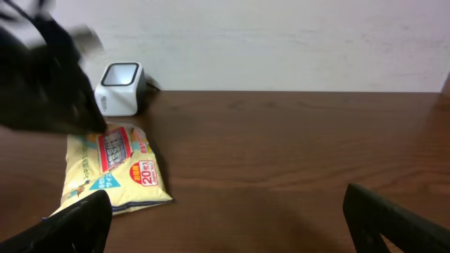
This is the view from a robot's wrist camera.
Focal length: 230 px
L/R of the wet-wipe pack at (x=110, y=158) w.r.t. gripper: left
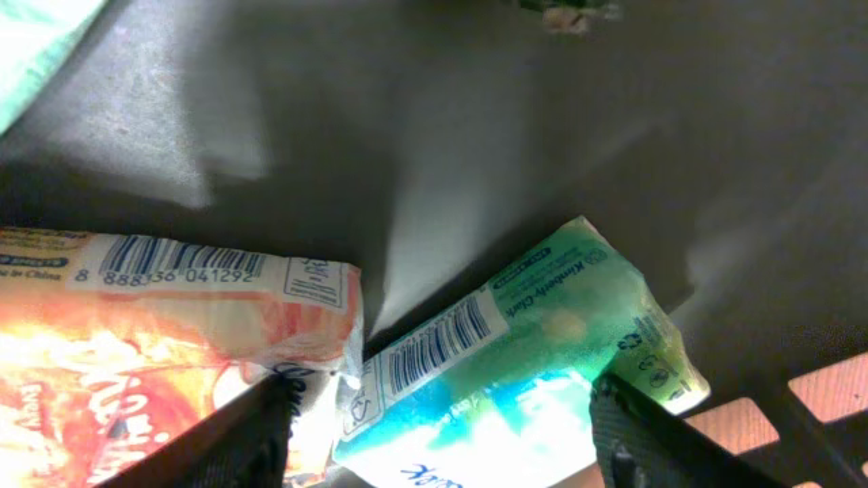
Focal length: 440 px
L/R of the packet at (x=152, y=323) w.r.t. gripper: left
